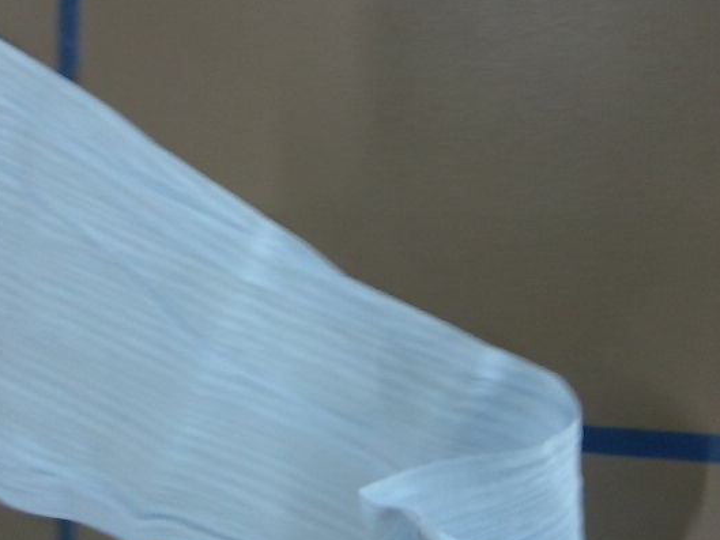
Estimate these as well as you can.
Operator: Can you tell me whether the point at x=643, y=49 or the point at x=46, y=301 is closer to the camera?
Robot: The closer one is the point at x=643, y=49.
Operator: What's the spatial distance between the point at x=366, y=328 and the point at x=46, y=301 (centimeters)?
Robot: Roughly 13.6 centimetres in a straight line.
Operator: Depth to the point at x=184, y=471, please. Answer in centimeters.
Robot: Depth: 25.1 centimetres.
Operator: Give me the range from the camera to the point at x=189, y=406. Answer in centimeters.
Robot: 25.1 centimetres from the camera.
